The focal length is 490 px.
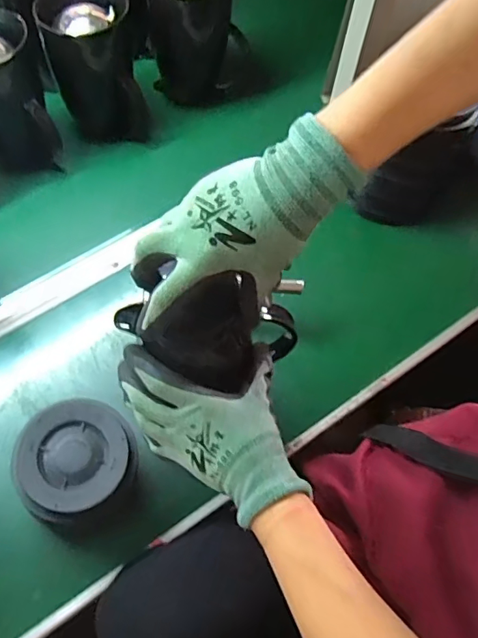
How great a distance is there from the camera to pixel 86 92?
0.793 m

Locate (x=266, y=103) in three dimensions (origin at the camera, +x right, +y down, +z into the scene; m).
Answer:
(0.039, -0.355, 0.851)

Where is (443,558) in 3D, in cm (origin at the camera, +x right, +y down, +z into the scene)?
(16.6, 19.9, 42.2)

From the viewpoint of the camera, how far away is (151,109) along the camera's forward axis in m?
0.838

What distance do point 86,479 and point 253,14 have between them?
1.156m

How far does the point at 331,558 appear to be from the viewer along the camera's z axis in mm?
346

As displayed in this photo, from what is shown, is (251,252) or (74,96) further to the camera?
(74,96)

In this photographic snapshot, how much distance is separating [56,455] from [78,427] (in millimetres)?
35

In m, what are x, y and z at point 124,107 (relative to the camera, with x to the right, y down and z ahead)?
(-0.198, -0.354, 0.832)

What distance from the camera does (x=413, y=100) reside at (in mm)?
310

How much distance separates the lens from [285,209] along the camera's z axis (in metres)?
0.323

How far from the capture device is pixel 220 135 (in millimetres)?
836

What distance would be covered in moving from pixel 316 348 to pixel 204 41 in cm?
53.8

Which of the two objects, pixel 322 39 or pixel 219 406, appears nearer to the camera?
pixel 219 406

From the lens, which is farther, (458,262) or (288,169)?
(458,262)

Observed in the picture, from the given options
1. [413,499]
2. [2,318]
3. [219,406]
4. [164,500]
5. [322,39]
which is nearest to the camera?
[219,406]

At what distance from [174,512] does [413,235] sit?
50.7 centimetres

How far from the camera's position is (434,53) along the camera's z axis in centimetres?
30.2

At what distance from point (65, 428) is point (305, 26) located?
1.186m

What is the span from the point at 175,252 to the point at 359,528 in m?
0.311

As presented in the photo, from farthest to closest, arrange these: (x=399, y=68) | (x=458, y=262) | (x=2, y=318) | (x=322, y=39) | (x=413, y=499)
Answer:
1. (x=322, y=39)
2. (x=458, y=262)
3. (x=2, y=318)
4. (x=413, y=499)
5. (x=399, y=68)

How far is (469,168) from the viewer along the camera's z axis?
0.774m

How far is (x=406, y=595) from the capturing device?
16.62 inches
